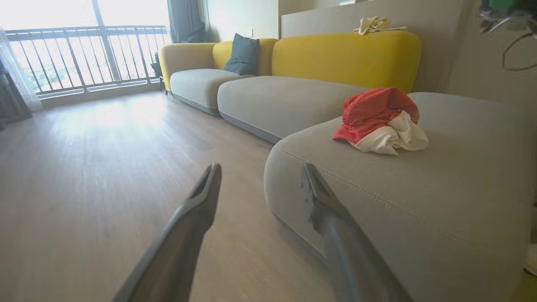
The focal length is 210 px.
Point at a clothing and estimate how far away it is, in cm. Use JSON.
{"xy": [379, 129], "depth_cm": 47.0}
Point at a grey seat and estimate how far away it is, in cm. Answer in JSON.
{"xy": [437, 200], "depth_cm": 34.7}
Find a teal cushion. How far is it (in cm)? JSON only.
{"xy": [241, 64], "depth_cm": 197.0}
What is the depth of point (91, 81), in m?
2.826
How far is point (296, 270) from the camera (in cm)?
60.5
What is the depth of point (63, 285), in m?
0.577
